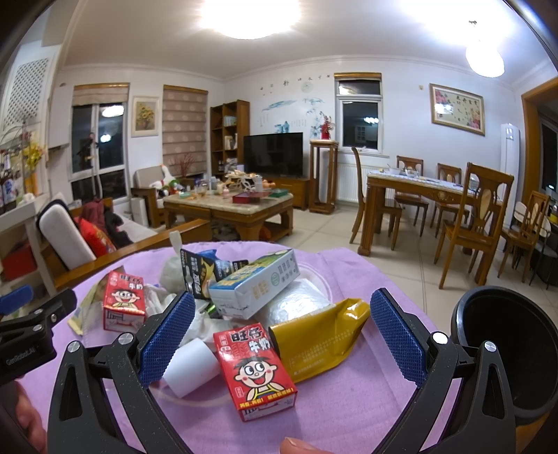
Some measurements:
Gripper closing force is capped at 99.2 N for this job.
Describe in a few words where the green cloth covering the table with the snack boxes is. That cloth is purple, not green.
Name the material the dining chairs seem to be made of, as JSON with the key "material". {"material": "wood"}
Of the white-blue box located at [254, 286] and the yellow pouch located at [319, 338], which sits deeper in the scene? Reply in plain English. Checking the white-blue box located at [254, 286] against the yellow pouch located at [319, 338], the farther from the camera turns out to be the white-blue box.
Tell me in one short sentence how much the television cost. I can't tell the television's price from a photo.
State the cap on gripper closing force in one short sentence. The gripper closing force is capped at 99.2 N.
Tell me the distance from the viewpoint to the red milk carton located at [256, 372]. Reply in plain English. The image puts the red milk carton located at [256, 372] at a depth of 13.3 cm.
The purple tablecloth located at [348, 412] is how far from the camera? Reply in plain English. In this image, the depth of the purple tablecloth located at [348, 412] is roughly 12.2 cm.
